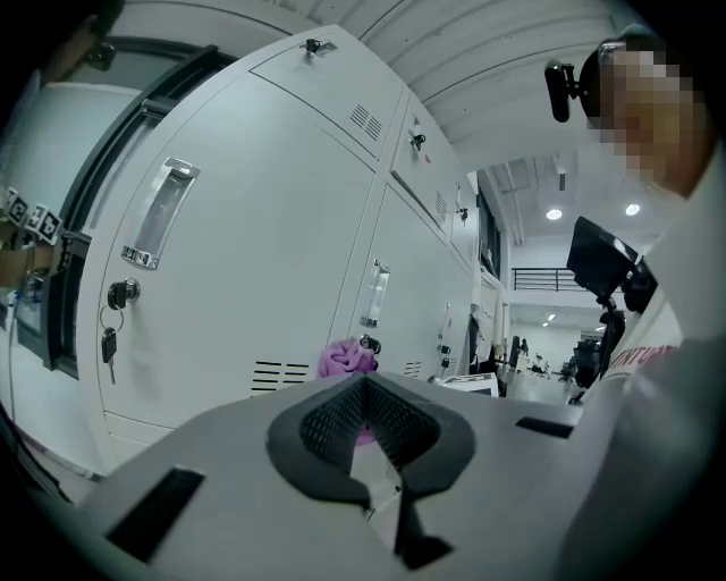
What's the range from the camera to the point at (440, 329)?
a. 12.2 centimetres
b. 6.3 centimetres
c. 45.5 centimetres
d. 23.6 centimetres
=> c.
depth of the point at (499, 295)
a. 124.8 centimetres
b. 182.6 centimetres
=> a.
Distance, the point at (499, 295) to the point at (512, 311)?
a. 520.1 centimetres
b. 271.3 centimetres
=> a.
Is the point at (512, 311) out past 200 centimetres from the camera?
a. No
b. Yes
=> b.
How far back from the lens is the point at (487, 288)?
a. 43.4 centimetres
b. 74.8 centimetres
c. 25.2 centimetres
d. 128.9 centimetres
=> d.
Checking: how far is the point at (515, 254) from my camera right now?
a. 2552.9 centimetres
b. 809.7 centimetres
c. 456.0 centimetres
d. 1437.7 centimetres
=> c.
